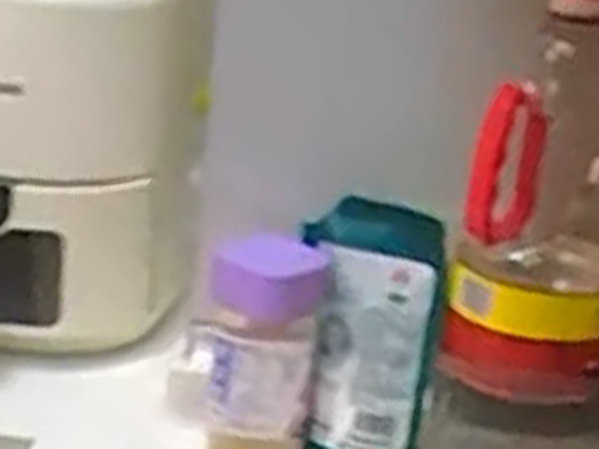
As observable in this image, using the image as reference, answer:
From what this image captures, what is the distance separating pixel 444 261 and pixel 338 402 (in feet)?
0.388

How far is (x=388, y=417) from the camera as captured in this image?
897mm

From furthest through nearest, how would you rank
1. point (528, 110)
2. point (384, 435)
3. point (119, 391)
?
point (119, 391), point (384, 435), point (528, 110)

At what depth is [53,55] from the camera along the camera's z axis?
3.326 ft

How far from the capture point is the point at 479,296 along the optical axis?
845mm

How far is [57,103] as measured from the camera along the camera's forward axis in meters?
1.020

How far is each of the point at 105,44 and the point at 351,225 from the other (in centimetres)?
23.9

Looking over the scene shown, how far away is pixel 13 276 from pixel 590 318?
443 millimetres

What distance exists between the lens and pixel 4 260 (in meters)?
1.054

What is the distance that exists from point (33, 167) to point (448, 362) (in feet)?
1.133

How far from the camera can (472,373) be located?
33.96 inches

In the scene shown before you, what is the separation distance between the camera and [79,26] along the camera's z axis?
1015 mm

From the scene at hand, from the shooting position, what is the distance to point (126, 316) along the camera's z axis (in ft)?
3.497

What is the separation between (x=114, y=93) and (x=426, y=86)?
10.19 inches

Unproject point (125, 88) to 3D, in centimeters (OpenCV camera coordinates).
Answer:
(-12.5, -9.7, 101.9)

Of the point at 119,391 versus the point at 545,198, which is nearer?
the point at 545,198

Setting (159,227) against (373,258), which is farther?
(159,227)

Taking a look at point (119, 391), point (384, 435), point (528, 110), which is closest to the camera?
point (528, 110)

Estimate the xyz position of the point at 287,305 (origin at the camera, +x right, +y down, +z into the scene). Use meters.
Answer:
(-0.007, 0.050, 0.871)

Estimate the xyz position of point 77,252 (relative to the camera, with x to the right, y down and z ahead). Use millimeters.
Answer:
(-164, 21, 1050)

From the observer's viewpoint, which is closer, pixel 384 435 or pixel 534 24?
pixel 534 24

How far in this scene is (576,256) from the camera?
881mm

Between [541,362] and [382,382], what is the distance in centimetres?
10.2
